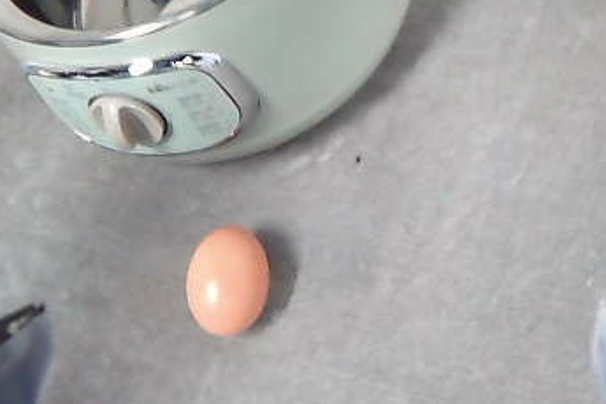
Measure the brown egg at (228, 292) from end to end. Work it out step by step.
Actual span ≈ 5.6 cm
Edges: (228, 227), (228, 334)
Span in the image = 334 - 227 = 107 px
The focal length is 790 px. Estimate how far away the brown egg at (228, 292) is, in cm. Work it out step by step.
Depth = focal length × actual span / span in the image = 790 × 5.6 / 107 = 41.3 cm
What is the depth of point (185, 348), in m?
0.431
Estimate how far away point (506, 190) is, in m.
0.418
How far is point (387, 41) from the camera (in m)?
0.448
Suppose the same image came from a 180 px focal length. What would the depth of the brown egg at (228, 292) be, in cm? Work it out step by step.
Depth = focal length × actual span / span in the image = 180 × 5.6 / 107 = 9.4 cm
